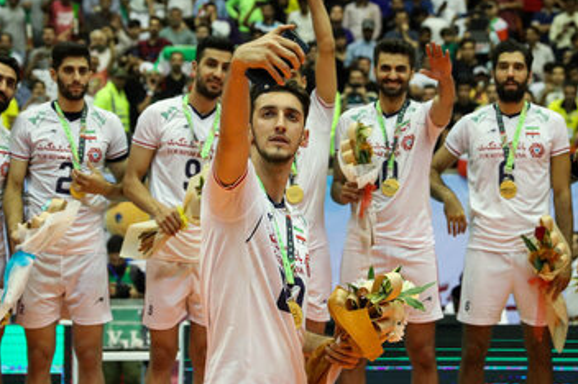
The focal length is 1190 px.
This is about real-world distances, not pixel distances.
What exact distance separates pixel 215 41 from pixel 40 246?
1.65 meters

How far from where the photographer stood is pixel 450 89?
7405 mm

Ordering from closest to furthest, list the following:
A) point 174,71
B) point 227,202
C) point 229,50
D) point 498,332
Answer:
point 227,202, point 229,50, point 498,332, point 174,71

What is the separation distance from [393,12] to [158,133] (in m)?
10.9

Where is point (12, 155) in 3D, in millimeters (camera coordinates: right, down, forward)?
(-1747, -233, 7524)

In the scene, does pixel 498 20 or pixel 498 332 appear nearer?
pixel 498 332

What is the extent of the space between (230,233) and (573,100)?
11.2 m

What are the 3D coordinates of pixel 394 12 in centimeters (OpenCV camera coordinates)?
(158, -268, 1777)

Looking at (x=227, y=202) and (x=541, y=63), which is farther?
(x=541, y=63)

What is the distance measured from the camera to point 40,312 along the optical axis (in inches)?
289

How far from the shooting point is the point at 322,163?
756cm

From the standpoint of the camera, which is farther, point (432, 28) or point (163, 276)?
point (432, 28)

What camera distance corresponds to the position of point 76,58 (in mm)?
7506

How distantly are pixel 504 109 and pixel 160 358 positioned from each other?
9.09 ft

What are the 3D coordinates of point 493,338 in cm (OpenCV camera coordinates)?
(154, 110, 896)

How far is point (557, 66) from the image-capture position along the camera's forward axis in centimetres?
1558

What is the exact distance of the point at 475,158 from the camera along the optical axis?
7.83 meters

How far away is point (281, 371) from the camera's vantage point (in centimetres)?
442

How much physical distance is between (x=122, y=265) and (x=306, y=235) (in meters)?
6.61

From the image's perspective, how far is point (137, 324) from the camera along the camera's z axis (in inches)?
390

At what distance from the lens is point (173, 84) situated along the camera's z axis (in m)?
15.0

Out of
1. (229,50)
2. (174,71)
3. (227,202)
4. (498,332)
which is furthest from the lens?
(174,71)

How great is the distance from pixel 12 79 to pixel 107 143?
0.72m
